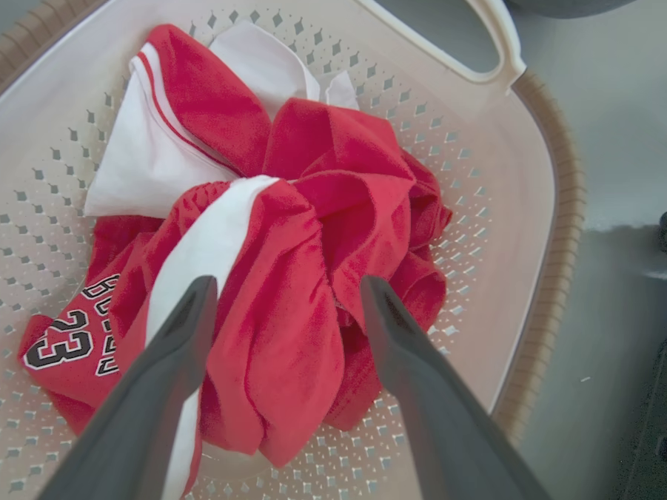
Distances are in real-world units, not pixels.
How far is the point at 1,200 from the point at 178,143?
8.3cm

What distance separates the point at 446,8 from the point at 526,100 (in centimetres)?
29.0

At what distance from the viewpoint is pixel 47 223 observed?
17.6 centimetres

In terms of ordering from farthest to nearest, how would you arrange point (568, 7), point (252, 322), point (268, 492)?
1. point (568, 7)
2. point (268, 492)
3. point (252, 322)

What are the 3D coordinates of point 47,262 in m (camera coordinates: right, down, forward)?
(-0.159, 0.007, 0.185)

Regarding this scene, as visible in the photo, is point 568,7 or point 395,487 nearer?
point 395,487

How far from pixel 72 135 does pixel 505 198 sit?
0.216m

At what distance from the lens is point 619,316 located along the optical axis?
325 mm

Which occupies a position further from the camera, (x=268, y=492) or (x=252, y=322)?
(x=268, y=492)

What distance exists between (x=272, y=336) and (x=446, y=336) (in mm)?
102

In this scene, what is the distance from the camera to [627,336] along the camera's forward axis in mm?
325

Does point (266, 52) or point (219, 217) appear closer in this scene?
point (219, 217)

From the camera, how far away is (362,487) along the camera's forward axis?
0.599ft

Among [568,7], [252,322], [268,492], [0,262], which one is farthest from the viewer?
[568,7]

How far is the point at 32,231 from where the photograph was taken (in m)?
0.170

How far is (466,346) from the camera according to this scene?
181 mm

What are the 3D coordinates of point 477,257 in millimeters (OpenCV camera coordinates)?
(75, 4, 199)

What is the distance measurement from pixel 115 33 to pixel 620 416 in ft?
1.400

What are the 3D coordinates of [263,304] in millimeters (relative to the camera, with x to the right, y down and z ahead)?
(-25, 20, 131)

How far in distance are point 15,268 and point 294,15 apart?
19.3cm

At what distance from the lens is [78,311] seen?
0.176 meters

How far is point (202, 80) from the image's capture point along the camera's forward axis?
168mm

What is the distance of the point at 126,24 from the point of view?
0.150 metres
